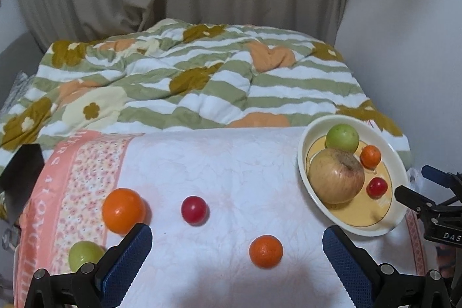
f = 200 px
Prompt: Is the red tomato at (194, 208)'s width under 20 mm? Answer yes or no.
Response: No

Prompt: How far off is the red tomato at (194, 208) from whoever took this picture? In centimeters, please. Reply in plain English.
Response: From where the picture was taken, the red tomato at (194, 208) is about 22 cm away.

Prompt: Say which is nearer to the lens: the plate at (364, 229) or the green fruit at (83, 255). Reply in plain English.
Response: The nearer to the camera, of the plate at (364, 229) and the green fruit at (83, 255), is the green fruit.

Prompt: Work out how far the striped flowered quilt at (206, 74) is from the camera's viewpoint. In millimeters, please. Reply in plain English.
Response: Along the camera's viewing axis, the striped flowered quilt at (206, 74) is 646 mm out.

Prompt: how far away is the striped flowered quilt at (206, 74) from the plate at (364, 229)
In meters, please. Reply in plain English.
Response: Straight-line distance, the plate at (364, 229) to the striped flowered quilt at (206, 74): 0.65 m.

